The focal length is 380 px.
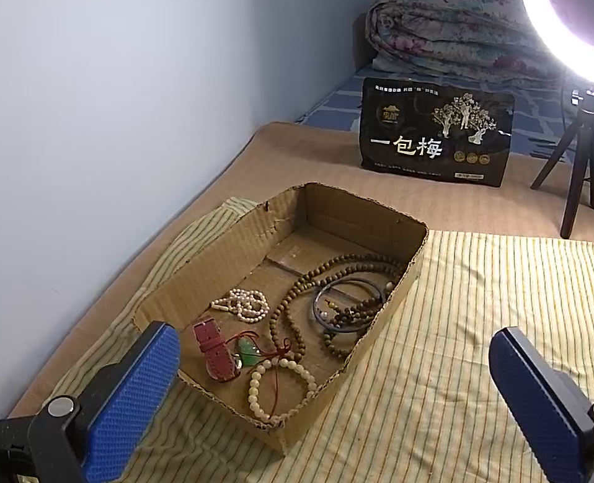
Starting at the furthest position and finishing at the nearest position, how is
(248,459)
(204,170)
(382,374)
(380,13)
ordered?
1. (380,13)
2. (204,170)
3. (382,374)
4. (248,459)

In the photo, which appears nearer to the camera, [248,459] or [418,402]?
[248,459]

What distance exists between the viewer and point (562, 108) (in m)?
0.861

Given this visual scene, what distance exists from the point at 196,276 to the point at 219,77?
0.362m

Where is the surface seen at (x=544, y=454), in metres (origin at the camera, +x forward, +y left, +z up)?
(0.065, -0.055, -0.051)

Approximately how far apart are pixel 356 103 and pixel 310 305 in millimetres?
698

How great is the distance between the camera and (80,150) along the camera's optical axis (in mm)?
372

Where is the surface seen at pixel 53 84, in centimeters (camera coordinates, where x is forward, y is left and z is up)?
(31.2, 25.7, 15.6)

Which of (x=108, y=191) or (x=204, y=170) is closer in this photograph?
(x=108, y=191)

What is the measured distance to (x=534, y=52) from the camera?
0.925 meters

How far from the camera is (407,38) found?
1.057m

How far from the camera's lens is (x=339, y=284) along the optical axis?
392 millimetres

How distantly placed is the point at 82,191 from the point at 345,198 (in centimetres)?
30.2

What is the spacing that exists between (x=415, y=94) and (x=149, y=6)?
0.394 m

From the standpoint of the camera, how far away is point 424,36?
1038 mm

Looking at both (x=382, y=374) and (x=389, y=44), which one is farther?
(x=389, y=44)

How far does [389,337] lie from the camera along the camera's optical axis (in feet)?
1.130

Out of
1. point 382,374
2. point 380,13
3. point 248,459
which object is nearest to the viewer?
point 248,459

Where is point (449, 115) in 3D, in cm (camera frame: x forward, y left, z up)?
(51.0, -22.2, 18.5)

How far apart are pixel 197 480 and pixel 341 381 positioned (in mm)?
142

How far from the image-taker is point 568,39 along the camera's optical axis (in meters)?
0.337

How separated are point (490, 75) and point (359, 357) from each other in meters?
1.110

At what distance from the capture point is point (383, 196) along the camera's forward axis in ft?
1.762
